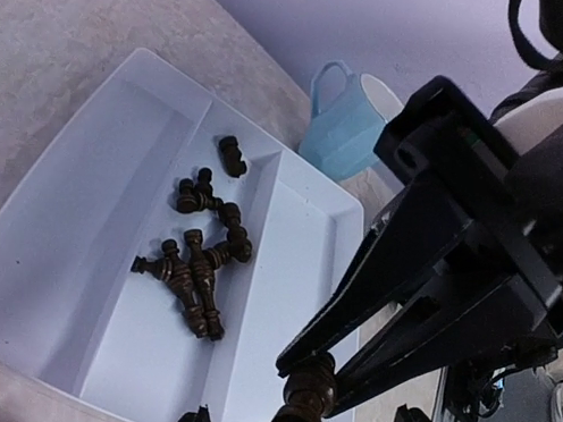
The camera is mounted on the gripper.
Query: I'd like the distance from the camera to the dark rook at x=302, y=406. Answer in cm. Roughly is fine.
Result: 10 cm
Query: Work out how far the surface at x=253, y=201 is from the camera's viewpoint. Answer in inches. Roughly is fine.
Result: 14 in
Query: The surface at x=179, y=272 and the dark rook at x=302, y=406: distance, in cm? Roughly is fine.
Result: 17 cm
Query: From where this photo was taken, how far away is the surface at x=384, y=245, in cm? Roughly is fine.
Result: 11 cm
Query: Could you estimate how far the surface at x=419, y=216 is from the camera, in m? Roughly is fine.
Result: 0.11 m
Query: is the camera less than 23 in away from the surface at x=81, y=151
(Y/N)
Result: Y
